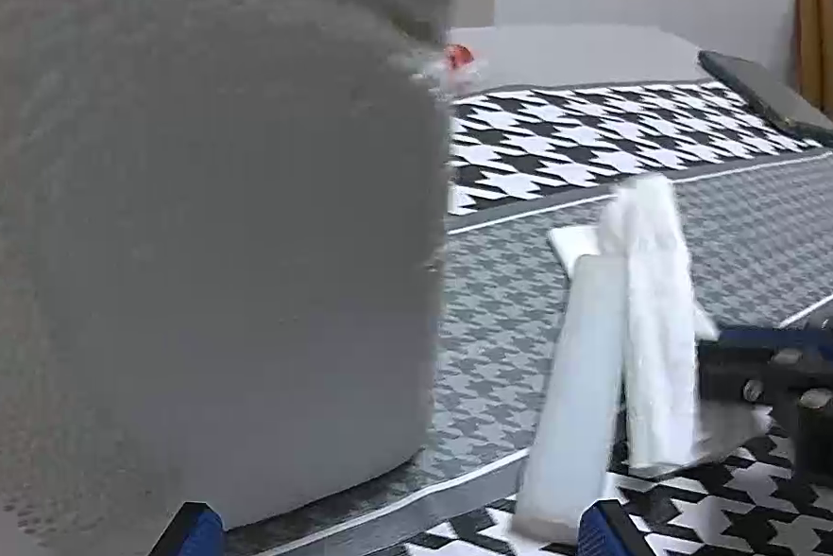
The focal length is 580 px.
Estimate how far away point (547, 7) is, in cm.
123.8
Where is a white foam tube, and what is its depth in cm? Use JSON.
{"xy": [575, 436], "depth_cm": 15.4}
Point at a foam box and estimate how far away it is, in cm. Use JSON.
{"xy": [45, 124], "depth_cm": 5.8}
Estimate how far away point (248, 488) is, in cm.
13.0
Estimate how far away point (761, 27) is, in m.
1.517
